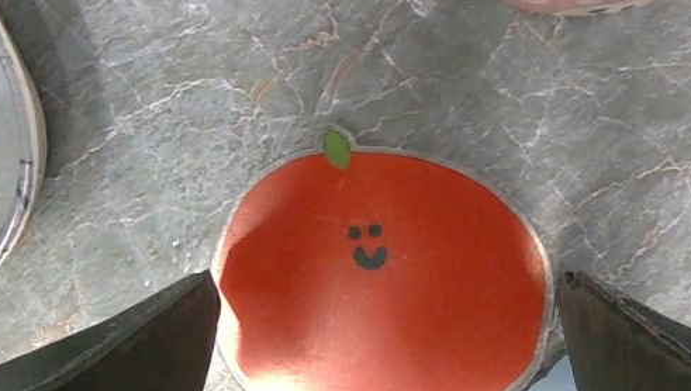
| depth to the point at (138, 335) | 10.5 cm |
| viewer distance to the point at (193, 109) | 16.0 cm |
| 3D dist the point at (54, 182) to the point at (168, 139) | 3.5 cm |
| the point at (650, 239) z distance from camera | 14.3 cm |
| the point at (231, 314) camera range | 16.4 cm |
| the point at (44, 65) depth from viewpoint | 16.5 cm |
